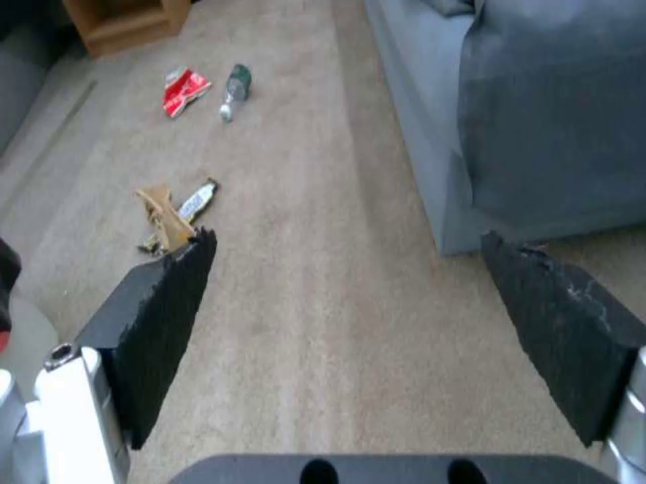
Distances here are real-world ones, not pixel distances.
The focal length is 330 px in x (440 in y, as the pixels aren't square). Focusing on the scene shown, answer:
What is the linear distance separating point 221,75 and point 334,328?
884 mm

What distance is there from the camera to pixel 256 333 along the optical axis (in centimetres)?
55.2

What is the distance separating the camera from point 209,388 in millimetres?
514

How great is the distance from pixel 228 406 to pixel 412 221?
402mm

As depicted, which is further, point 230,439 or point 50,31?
point 50,31

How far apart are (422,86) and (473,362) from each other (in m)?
0.302

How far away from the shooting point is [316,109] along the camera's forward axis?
896 mm

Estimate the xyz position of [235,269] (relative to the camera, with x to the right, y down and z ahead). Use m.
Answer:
(-0.168, 0.037, 0.638)

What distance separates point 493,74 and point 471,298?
282mm

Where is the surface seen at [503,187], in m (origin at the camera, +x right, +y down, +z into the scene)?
(0.220, -0.051, 0.394)

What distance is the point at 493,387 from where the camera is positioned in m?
0.442

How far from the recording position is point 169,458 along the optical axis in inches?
18.37

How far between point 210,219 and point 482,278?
554 millimetres

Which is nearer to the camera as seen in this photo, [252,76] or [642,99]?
[642,99]

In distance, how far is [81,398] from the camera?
0.061m

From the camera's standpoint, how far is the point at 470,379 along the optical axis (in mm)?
454

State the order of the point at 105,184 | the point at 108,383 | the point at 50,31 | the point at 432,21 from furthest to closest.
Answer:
the point at 50,31 > the point at 105,184 > the point at 432,21 > the point at 108,383

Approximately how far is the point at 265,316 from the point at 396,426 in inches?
9.99

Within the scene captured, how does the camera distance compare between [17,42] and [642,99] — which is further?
[17,42]

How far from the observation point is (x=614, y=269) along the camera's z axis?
1.612ft

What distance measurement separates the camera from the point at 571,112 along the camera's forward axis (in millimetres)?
331

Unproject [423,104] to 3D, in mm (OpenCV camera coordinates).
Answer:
(148, -153, 476)

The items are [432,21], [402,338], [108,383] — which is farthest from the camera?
[402,338]
